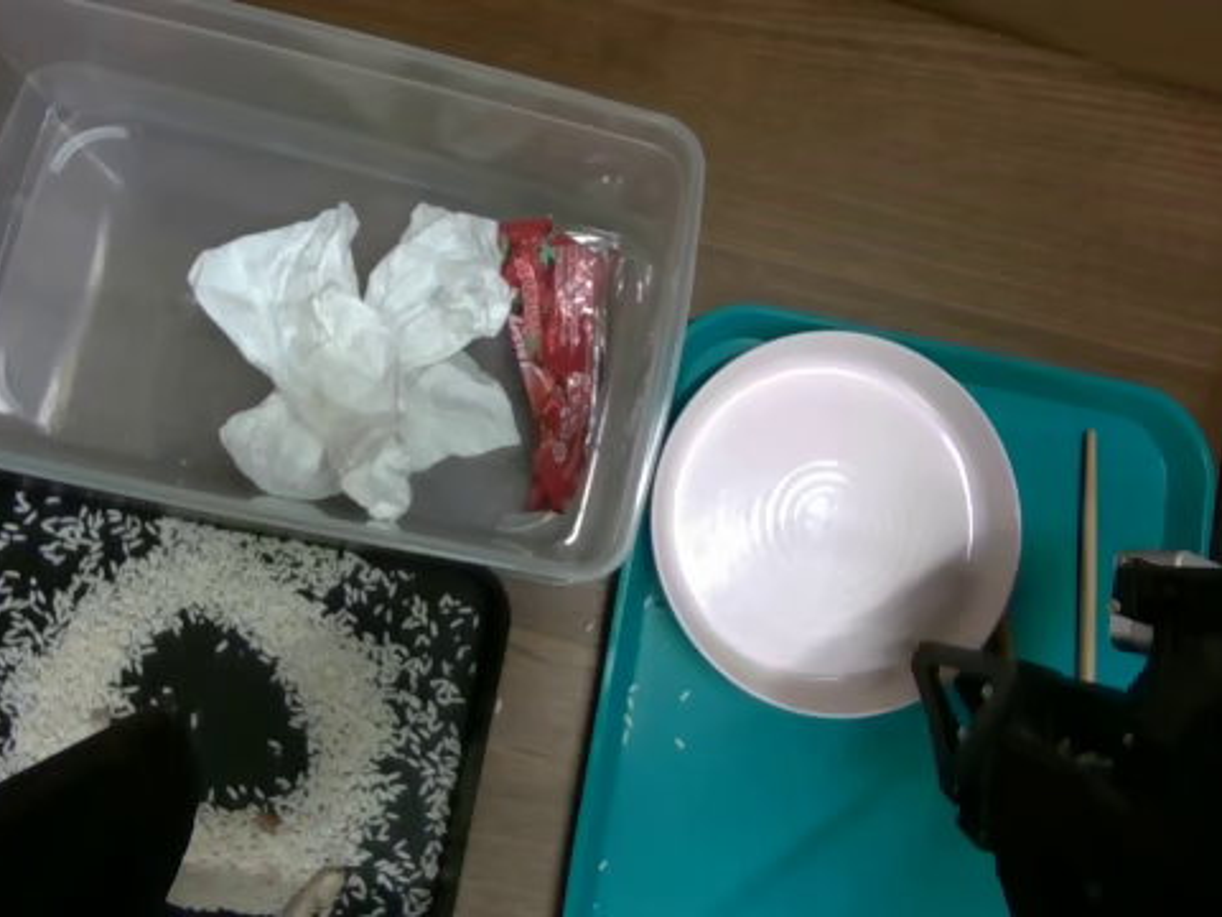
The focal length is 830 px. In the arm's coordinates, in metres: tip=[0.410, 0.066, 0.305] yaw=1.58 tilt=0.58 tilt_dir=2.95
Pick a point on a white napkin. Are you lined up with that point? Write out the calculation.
White napkin: pixel (380, 406)
Where the gripper would land: (509, 605)
Gap right in the picture ≈ -0.059 m
Gap up in the picture ≈ 0.088 m
Picture right, in the arm's axes = (cos(yaw), sin(yaw)) = (cos(1.58), sin(1.58)) = (-0.009, 1.000)
Picture up, in the arm's axes = (-sin(yaw), cos(yaw)) = (-1.000, -0.009)
Move = gap right * picture right + gap up * picture up = -0.059 * (-0.009, 1.000) + 0.088 * (-1.000, -0.009) = (-0.087, -0.060) m
Target = tip + move = (0.410, 0.066) + (-0.087, -0.060) = (0.323, 0.006) m
Distance to move = sqrt((-0.087)^2 + (-0.060)^2) = 0.106 m
Lined up (within 0.02 m)? 0.106 >= 0.02, so no
